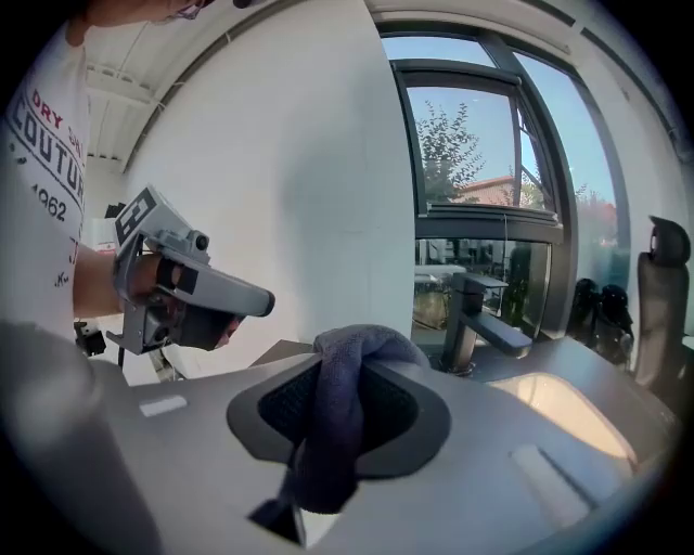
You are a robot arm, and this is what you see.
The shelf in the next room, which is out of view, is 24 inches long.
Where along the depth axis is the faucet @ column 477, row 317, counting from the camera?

approx. 21.3 centimetres

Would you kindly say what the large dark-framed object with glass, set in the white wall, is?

It is a window.

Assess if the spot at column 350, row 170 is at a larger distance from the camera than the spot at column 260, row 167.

no

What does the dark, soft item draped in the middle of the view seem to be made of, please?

Fabric, possibly terry cloth.

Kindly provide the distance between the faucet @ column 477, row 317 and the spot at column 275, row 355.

approx. 41.4 centimetres

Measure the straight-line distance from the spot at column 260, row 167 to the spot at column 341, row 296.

approx. 44.4 centimetres

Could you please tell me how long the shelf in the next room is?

The shelf in the next room is 24 inches long.

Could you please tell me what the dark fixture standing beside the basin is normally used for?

It is normally used to run water into the basin.

